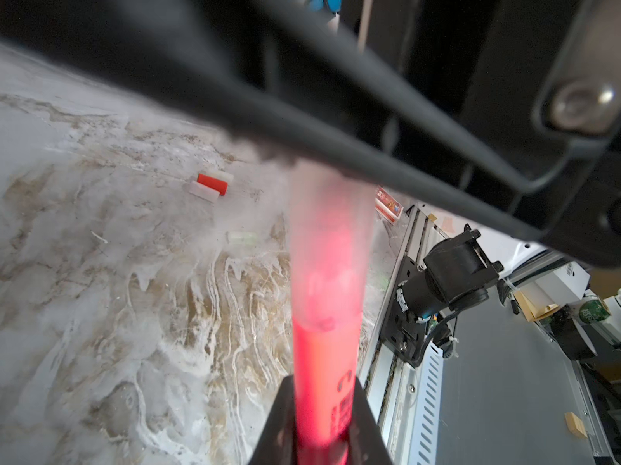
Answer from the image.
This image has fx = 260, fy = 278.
Question: depth from camera for the small red card pack at pixel (x=389, y=205)
Report lengths in inches.
Answer: about 22.4 inches

Question: Estimate the distance from the camera to the red-orange pen cap at pixel (x=212, y=183). Report lengths in inches.
Answer: about 14.4 inches

Question: Answer this for the image: the spot at (x=480, y=259) closer to the camera than the spot at (x=118, y=443)? (yes/no)
Answer: no

Question: Of the two, the spot at (x=284, y=335) and the spot at (x=130, y=148), which is closest to the camera?
Answer: the spot at (x=284, y=335)

Question: Compute the depth of the spot at (x=201, y=312) in camera coordinates. Report lengths in inches.
Answer: about 10.8 inches

